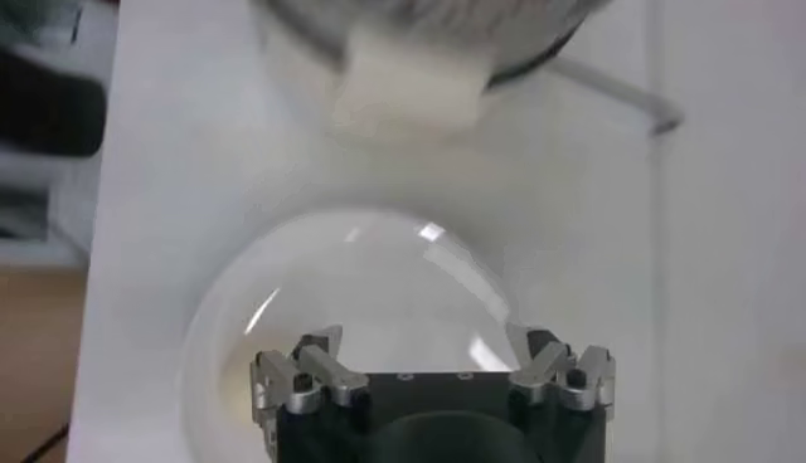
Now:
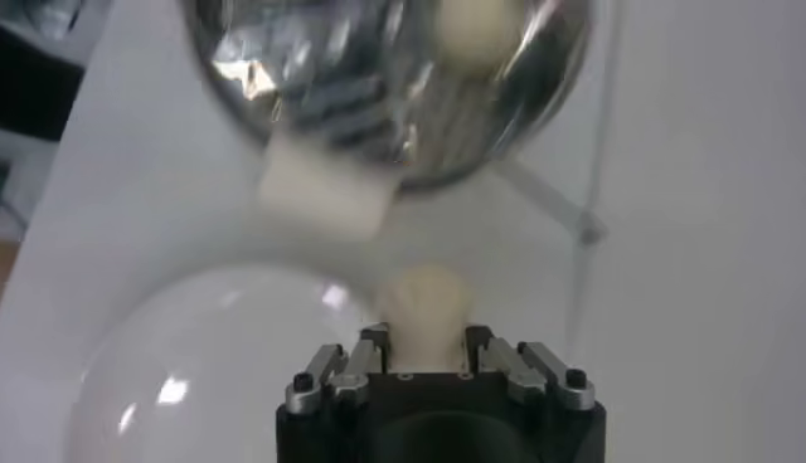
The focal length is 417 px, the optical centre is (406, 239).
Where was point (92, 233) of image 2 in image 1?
[157, 211]
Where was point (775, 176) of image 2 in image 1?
out of view
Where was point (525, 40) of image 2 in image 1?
out of view
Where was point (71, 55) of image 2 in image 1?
[83, 68]
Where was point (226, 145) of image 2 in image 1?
[269, 98]
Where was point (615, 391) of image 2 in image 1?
[717, 288]
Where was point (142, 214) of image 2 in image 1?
[202, 183]
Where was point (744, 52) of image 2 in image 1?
out of view
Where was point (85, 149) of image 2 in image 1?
[131, 127]
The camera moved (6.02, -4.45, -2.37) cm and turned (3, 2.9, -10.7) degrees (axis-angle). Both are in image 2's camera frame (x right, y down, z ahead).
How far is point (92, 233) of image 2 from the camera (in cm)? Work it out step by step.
Same point in image 1: (157, 211)
Lens distortion: small
With the camera's turn undone = (157, 211) rotated by (-3, -2.9, 10.7) degrees = (137, 183)
Parallax in y = 183 − 233 = -50 px
Pixels from centre = 183 − 239 = -56 px
Depth = (focal length × move down − pixels from centre × move ahead) / parallax = (417 × (-4.45) − (-56) × (-2.37)) / (-50) = (-1855.65 − 132.72) / (-50) = -1988.37 / (-50) = 39.8 cm
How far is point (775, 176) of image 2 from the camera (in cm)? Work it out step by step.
Same point in image 1: out of view, so can't triangulate
Depth by eye ≈ 63.5 cm
